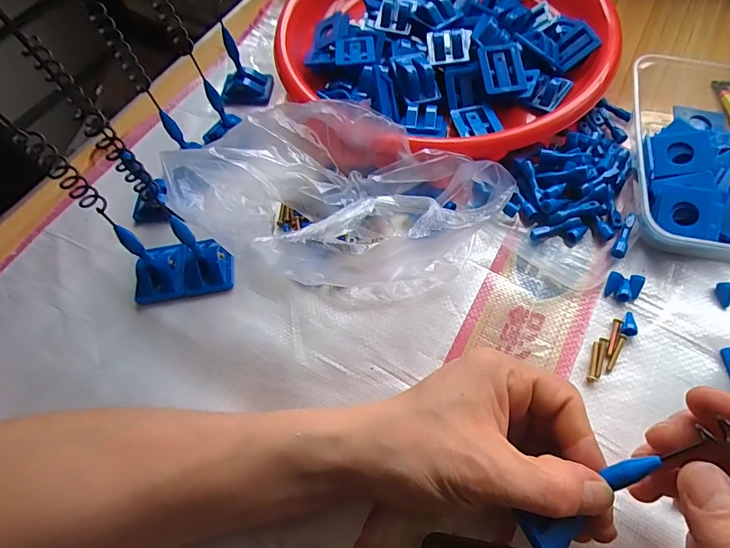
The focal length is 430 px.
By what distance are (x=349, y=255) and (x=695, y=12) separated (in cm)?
46.1

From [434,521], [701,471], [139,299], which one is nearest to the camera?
[701,471]

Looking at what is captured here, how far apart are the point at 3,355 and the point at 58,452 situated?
0.147 metres

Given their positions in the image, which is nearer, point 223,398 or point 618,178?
point 223,398

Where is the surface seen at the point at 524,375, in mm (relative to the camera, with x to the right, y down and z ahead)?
(77, 49, 197)

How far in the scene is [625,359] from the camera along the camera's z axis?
0.848 feet

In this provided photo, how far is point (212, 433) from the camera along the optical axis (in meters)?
0.216

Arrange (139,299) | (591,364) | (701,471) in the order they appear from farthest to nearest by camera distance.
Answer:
1. (139,299)
2. (591,364)
3. (701,471)

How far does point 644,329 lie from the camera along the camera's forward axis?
265 millimetres

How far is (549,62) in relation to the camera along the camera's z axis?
0.362 metres

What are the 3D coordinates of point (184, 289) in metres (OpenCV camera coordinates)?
(-0.128, 0.012, 0.319)

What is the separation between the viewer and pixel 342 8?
43.1 cm

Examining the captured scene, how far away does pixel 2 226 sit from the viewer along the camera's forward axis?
0.377 m

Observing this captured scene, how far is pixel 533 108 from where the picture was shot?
364 mm

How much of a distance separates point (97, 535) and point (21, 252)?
0.253 metres

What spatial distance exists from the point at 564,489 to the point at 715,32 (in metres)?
0.472

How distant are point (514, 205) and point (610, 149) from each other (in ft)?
0.326

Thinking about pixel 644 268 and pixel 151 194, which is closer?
pixel 644 268

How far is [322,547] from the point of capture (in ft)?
0.768

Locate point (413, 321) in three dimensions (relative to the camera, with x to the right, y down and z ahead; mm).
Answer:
(34, 33, 288)

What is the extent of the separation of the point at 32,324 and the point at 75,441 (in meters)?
0.149

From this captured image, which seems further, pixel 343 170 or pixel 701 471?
pixel 343 170

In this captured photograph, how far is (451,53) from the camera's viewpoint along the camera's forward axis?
36.3cm
